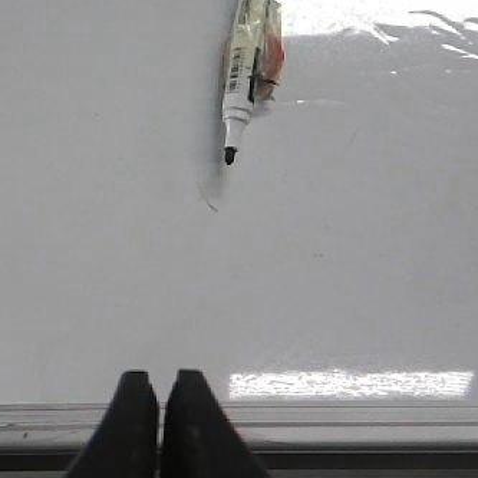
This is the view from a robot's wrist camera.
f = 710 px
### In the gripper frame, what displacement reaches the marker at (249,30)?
4.6 cm to the right, 3.8 cm up, 25.2 cm forward

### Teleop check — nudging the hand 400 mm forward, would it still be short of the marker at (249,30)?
No

